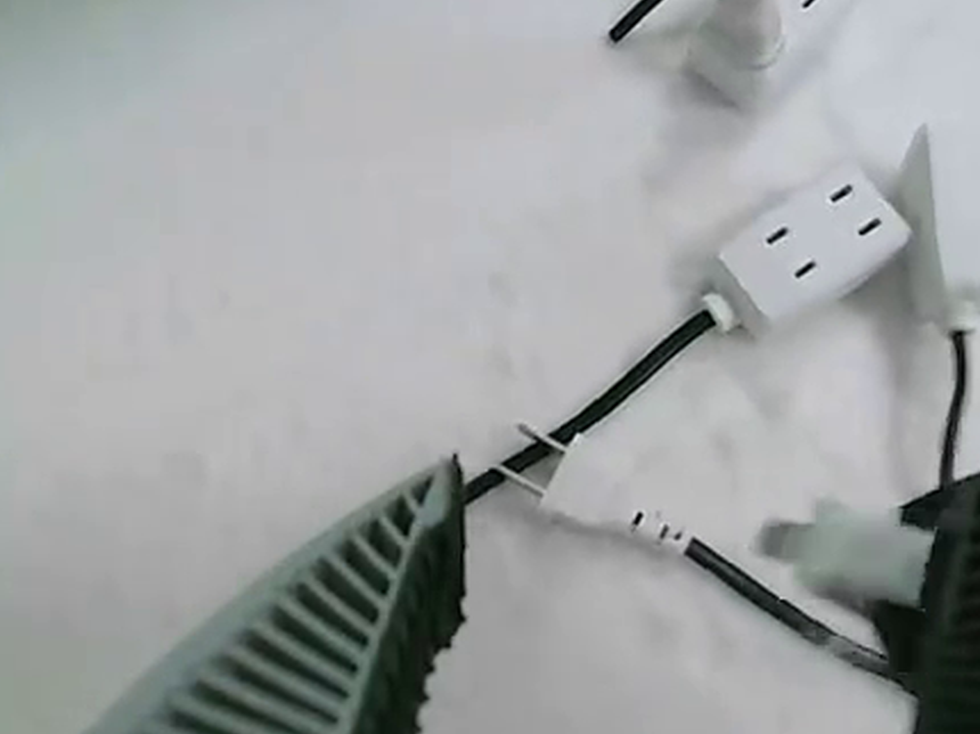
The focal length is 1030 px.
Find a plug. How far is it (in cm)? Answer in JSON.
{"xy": [835, 233], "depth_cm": 26.3}
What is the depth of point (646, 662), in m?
0.245
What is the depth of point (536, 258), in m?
0.271
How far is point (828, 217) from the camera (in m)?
0.264
